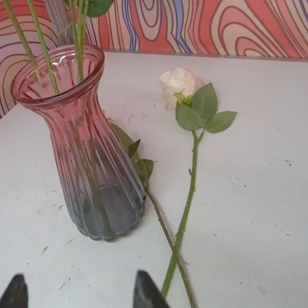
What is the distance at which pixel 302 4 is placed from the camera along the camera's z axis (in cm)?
56.5

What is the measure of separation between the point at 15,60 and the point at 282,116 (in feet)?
1.960

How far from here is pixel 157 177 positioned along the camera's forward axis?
0.457m

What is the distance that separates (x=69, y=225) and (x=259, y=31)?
1.583 ft

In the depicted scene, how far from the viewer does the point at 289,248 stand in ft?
1.221

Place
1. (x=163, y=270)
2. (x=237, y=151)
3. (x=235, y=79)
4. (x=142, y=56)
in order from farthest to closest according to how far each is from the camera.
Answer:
1. (x=142, y=56)
2. (x=235, y=79)
3. (x=237, y=151)
4. (x=163, y=270)

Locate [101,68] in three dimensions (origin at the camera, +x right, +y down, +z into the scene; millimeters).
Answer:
(-49, -73, 267)

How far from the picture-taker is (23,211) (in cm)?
45.1

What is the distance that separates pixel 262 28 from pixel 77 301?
1.770ft

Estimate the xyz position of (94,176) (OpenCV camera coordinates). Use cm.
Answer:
(-6.7, 2.2, 32.8)

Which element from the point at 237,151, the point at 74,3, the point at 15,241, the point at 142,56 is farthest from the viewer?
the point at 142,56

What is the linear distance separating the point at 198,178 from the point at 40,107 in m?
0.257

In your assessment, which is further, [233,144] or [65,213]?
[233,144]

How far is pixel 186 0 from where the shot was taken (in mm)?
637

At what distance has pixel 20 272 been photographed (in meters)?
0.384

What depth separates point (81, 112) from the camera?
28.0cm

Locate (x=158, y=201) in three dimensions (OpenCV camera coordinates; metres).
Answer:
(0.000, 0.057, 0.431)

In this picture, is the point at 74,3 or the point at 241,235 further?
the point at 241,235

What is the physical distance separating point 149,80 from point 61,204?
311 millimetres

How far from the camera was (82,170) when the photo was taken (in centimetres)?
32.0

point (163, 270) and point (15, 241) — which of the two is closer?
point (163, 270)

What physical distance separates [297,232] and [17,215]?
36.0cm

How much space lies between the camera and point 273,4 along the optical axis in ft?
1.906
